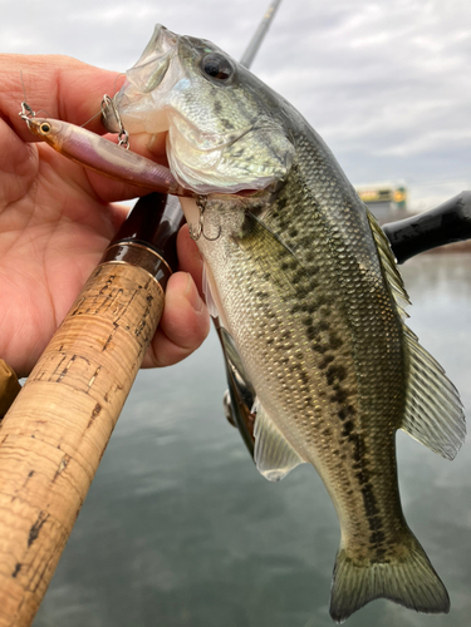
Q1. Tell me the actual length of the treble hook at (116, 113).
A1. ~2.3 cm

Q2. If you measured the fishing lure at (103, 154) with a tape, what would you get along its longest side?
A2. ~7.0 cm

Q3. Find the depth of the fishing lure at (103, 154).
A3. ~23.7 cm

